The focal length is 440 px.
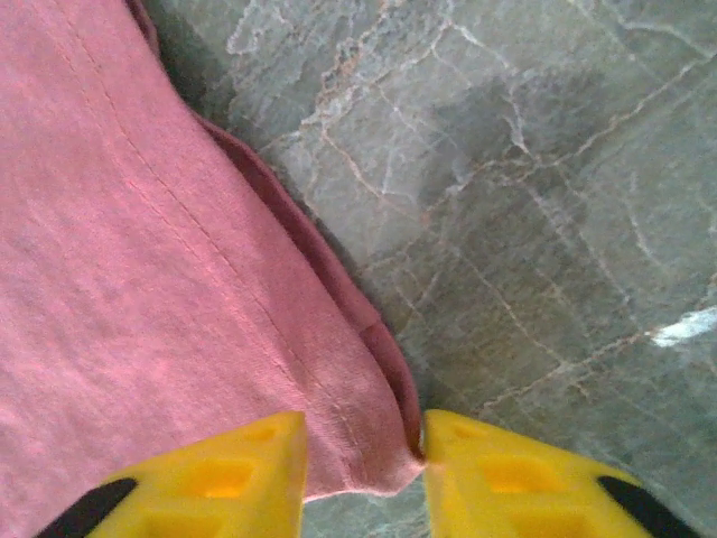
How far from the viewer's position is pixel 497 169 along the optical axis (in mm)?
77

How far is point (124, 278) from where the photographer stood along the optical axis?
10.3cm

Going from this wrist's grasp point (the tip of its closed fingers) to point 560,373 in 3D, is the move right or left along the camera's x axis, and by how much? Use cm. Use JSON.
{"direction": "right", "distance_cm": 3.8}

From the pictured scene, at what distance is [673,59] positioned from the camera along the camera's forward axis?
0.217 feet

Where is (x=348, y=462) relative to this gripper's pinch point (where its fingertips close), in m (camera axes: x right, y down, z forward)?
(-0.004, 0.008, 0.003)

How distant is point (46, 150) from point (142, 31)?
0.04m

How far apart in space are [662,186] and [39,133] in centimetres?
12.9

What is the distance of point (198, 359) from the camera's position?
10.5cm

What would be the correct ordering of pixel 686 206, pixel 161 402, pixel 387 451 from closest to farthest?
pixel 686 206 → pixel 387 451 → pixel 161 402

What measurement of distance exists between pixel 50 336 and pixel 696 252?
151mm

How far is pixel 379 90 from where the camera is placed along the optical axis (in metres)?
0.08

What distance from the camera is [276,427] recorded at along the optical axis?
0.08 meters

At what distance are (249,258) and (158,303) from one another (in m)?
0.03

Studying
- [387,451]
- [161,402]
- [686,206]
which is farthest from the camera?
[161,402]

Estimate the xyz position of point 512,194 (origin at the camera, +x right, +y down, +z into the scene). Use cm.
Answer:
(2.7, -1.3, 7.8)

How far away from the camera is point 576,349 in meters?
0.08

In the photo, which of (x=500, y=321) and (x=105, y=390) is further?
(x=105, y=390)

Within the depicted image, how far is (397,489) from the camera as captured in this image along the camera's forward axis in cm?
9.6

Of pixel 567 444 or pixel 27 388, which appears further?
pixel 27 388

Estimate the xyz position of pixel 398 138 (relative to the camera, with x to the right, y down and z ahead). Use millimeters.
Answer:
(7, -23, 81)

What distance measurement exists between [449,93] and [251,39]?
0.04m

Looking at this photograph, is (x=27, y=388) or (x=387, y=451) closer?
(x=387, y=451)

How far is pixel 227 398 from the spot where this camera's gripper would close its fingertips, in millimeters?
35

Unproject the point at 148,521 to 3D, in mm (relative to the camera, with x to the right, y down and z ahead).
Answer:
(-28, 34, 57)

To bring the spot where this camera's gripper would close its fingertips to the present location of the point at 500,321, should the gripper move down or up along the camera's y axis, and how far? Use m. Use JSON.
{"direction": "up", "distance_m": 0.024}

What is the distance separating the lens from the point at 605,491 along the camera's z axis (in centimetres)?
6.0

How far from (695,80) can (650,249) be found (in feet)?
0.09
